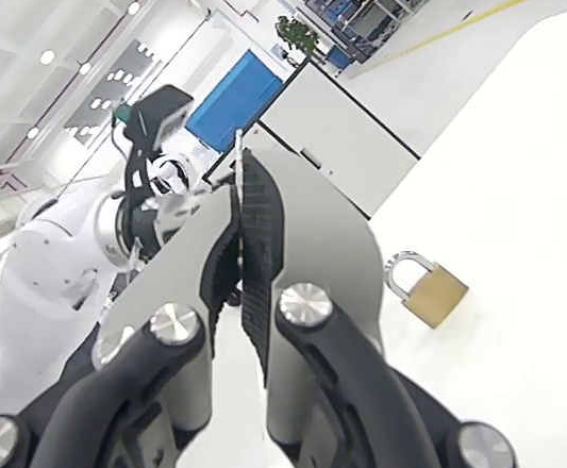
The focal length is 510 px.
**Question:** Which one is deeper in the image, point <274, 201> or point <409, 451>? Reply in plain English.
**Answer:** Point <274, 201> is more distant.

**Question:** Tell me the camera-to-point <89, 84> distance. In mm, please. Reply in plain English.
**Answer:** Around 5712 mm.

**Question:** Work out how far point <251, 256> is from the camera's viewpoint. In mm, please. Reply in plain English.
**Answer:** Roughly 117 mm.

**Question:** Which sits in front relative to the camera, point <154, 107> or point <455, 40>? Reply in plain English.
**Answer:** Closer: point <154, 107>

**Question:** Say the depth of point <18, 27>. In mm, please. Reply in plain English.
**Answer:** The camera is 4555 mm from point <18, 27>.

